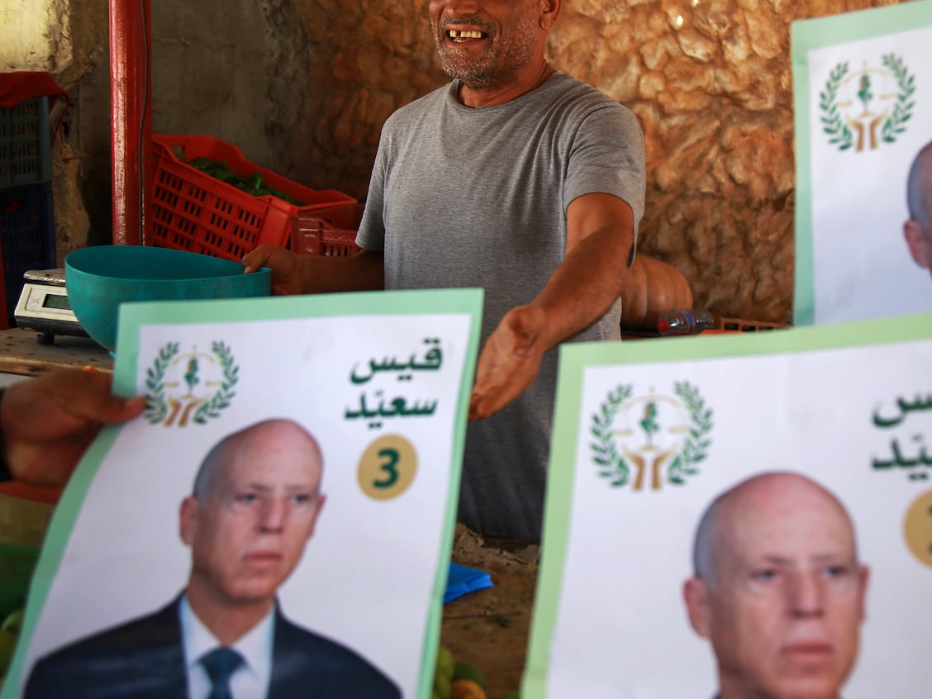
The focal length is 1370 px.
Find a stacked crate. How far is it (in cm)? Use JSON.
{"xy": [22, 192], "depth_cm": 345.5}
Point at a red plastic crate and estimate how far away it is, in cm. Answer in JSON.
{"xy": [224, 203], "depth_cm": 354.4}
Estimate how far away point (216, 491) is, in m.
1.610
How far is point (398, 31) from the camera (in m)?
4.240
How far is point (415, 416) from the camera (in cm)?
158.7
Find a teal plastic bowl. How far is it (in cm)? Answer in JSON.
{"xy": [149, 282], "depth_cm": 223.2}
